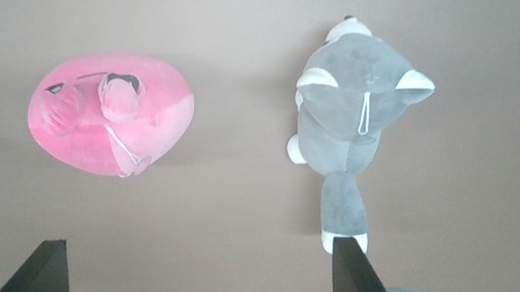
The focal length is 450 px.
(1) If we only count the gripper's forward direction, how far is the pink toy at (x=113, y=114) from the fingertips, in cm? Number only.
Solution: 26.2
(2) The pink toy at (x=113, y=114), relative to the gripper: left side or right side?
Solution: left
